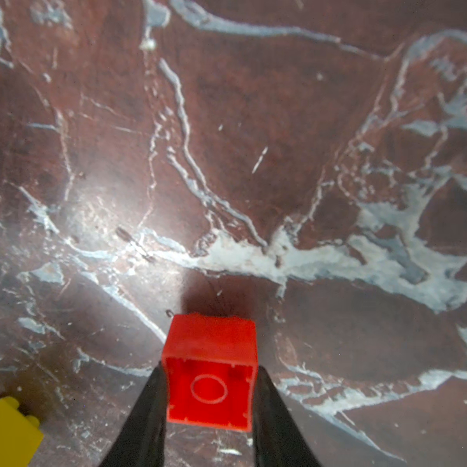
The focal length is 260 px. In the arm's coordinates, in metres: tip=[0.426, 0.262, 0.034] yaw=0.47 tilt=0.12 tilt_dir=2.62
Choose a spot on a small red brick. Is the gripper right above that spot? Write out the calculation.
Small red brick: at (210, 380)
Spot straight below the gripper: (210, 378)
Offset right in the image ~ 0.000 m
Offset up in the image ~ 0.002 m
Image right, in the arm's axes = (cos(yaw), sin(yaw)) = (cos(0.47), sin(0.47)) = (0.892, 0.453)
Image up, in the arm's axes = (-sin(yaw), cos(yaw)) = (-0.453, 0.892)
Move = offset right * image right + offset up * image up = 0.000 * (0.892, 0.453) + 0.002 * (-0.453, 0.892) = (-0.001, 0.002) m
Goal = tip + move = (0.426, 0.262) + (-0.001, 0.002) = (0.425, 0.264) m
Distance to move = sqrt((-0.001)**2 + 0.002**2) = 0.002 m
Lined up (within 0.02 m)? 0.002 < 0.02, so yes
